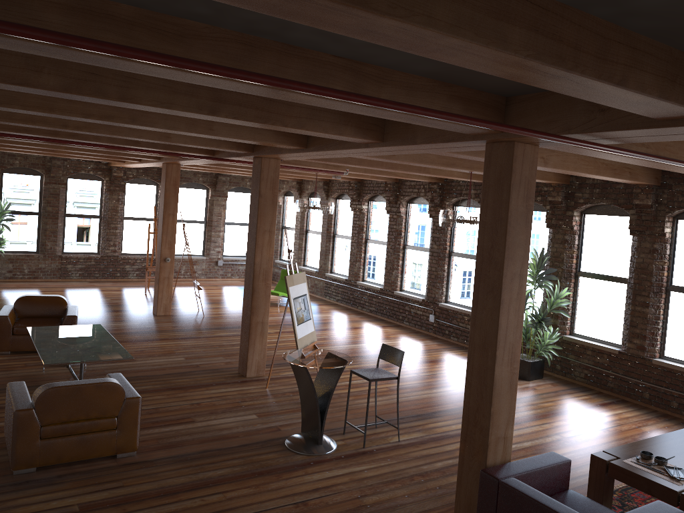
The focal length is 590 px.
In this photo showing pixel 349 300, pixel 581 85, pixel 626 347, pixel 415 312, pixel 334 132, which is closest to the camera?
pixel 581 85

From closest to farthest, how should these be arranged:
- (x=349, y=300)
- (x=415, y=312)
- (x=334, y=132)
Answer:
(x=334, y=132) < (x=415, y=312) < (x=349, y=300)

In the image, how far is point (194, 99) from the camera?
15.1 feet

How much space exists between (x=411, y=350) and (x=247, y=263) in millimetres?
3842

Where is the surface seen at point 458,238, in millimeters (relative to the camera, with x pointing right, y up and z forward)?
(2340, -180, 11879)

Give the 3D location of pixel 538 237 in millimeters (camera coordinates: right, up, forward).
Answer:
(3411, -144, 10259)

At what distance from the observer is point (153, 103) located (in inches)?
174

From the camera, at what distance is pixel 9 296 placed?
12.7 meters

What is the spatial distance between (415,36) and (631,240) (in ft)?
25.9

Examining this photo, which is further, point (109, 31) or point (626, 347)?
point (626, 347)

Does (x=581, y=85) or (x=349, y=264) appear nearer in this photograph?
(x=581, y=85)

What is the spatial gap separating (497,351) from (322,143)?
3097 mm

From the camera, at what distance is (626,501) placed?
5371mm

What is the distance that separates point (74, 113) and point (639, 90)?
15.5ft

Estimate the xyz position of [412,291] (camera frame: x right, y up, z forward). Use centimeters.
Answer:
(154, -137, 1296)

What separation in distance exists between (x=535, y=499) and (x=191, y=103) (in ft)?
12.5

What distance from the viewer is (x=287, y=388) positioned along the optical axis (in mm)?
7935

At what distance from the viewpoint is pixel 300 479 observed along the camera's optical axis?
5340 mm

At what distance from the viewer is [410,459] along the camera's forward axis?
19.6 ft

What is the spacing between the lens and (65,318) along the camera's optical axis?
28.7ft

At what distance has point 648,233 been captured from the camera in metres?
8.45

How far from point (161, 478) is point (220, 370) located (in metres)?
3.37

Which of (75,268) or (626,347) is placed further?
(75,268)
